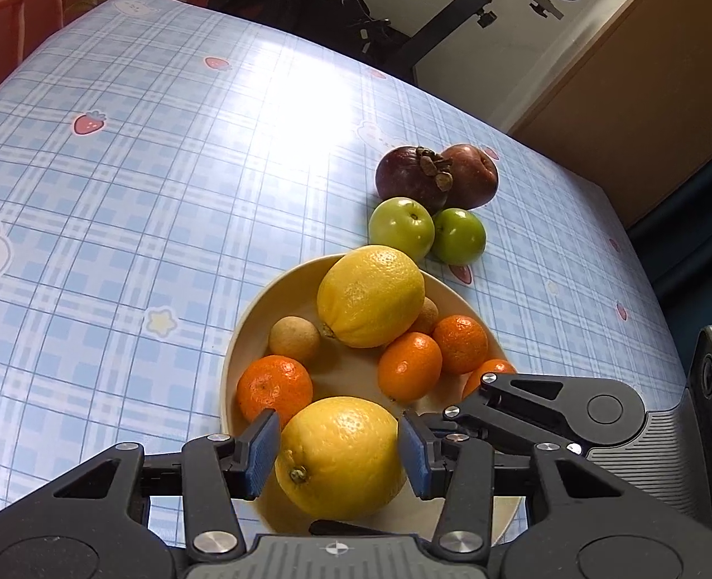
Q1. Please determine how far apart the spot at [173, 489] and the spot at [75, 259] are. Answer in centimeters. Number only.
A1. 17.6

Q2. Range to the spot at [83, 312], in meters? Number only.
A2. 0.187

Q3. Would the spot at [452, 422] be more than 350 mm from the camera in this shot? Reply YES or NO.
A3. NO

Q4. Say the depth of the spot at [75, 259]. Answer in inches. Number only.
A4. 7.8

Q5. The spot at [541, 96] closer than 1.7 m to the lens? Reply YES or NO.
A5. YES

